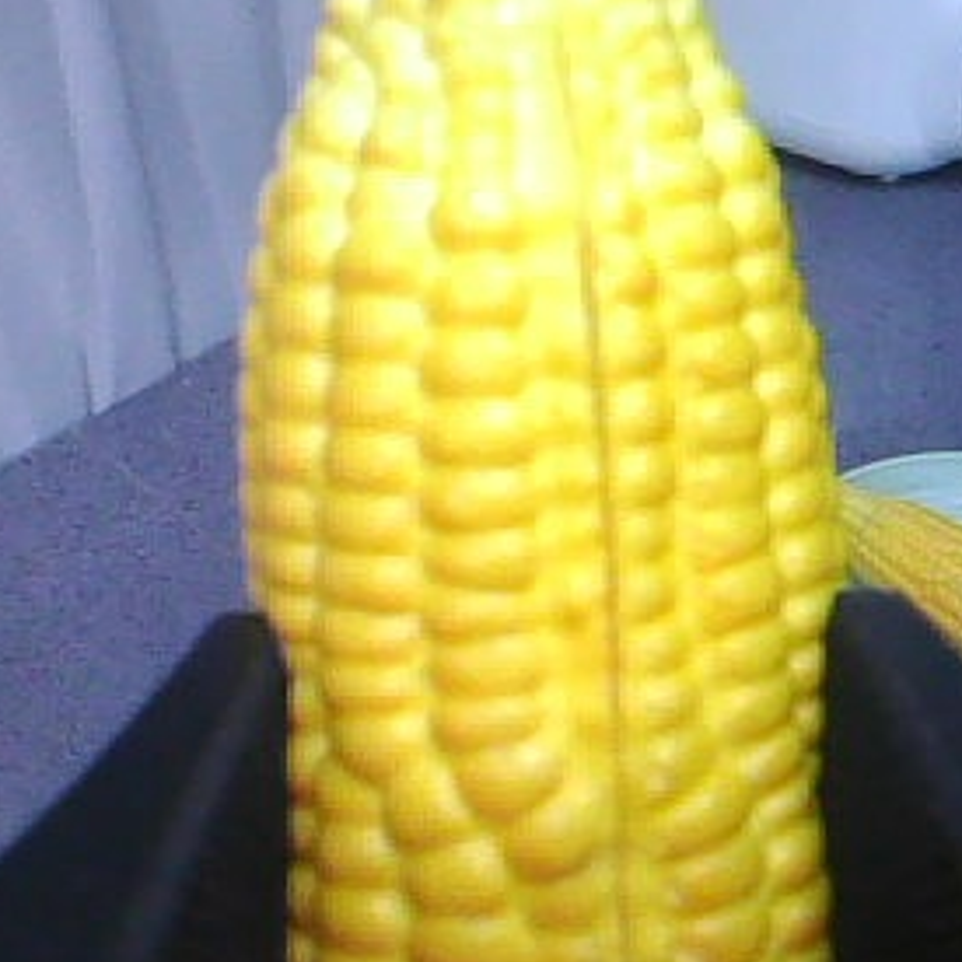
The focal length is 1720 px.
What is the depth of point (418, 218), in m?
0.108
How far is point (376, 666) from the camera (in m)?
0.106
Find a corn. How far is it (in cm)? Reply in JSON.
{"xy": [540, 491], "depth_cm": 10.6}
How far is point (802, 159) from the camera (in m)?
0.974
